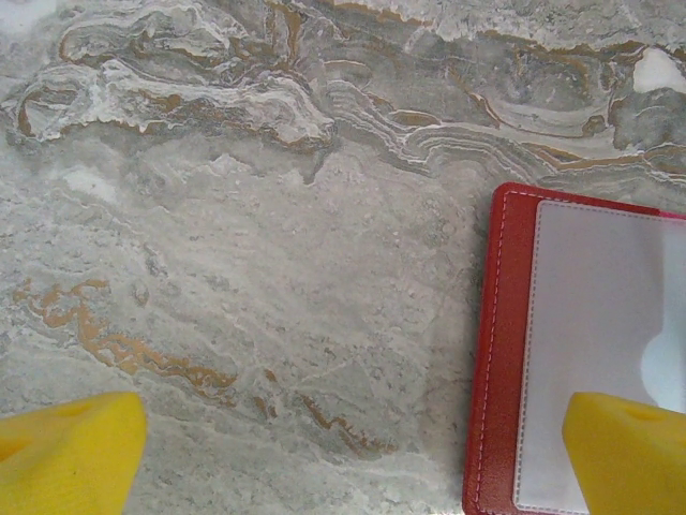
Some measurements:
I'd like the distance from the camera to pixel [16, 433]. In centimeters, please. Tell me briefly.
Depth: 7.1 cm.
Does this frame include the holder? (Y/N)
Y
